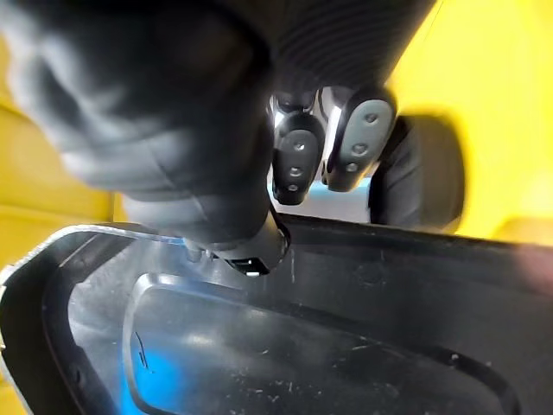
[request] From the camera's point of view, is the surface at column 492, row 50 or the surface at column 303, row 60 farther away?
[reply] surface at column 492, row 50
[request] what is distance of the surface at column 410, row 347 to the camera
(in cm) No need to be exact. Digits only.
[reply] 13
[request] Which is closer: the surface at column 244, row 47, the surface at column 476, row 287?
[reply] surface at column 244, row 47
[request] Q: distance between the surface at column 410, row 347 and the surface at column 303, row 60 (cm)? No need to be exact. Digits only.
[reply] 14
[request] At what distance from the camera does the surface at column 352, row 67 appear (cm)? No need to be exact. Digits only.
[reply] 7
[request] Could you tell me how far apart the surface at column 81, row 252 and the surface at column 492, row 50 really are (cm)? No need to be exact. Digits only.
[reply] 37
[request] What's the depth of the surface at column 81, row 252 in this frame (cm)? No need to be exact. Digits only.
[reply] 19
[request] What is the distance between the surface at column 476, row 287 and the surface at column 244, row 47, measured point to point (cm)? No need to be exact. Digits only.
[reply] 14
